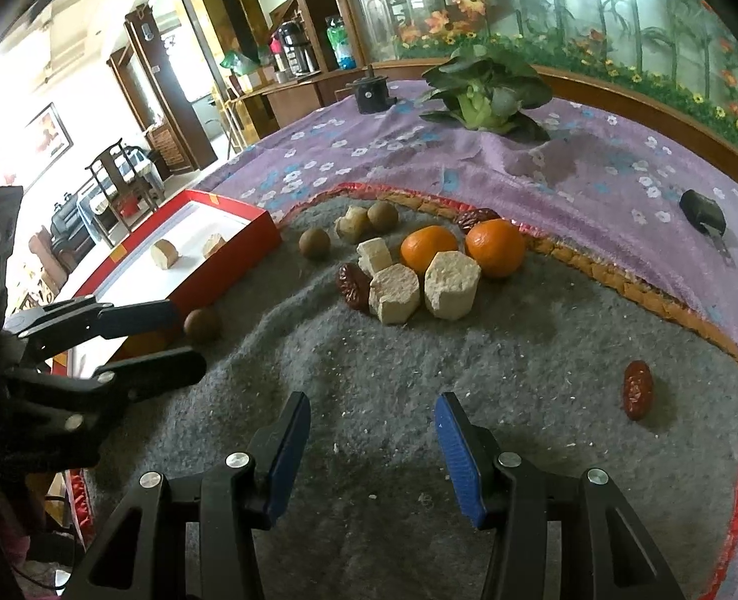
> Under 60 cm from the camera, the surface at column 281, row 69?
Nope
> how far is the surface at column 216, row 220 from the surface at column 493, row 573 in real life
35.5 cm
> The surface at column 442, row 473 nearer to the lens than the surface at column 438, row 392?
Yep
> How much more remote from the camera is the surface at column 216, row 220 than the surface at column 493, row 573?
26.2 cm
